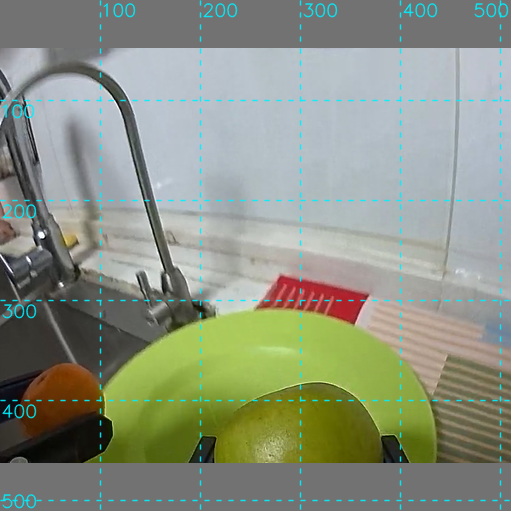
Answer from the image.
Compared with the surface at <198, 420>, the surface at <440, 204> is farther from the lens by 3.4 cm.
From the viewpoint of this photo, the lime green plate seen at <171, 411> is 23.6 cm away.
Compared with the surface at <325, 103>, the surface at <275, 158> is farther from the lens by 5.3 cm.
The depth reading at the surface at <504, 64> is 18.6 cm.
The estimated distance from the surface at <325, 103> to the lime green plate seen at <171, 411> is 25.8 cm.
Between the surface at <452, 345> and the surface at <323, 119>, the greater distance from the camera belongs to the surface at <323, 119>.
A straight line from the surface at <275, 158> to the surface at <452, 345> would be 21.9 cm long.
